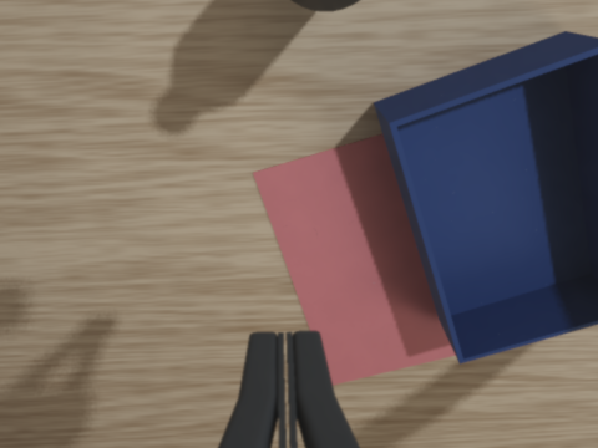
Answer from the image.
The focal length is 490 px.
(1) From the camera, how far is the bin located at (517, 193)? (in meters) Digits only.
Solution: 0.449
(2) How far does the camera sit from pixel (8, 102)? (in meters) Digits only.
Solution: 0.393
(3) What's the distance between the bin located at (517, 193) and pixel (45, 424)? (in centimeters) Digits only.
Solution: 57.2
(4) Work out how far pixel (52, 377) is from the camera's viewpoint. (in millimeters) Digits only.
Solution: 534
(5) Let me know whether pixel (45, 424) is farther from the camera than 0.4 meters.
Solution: yes
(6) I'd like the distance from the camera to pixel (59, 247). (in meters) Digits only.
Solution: 0.459
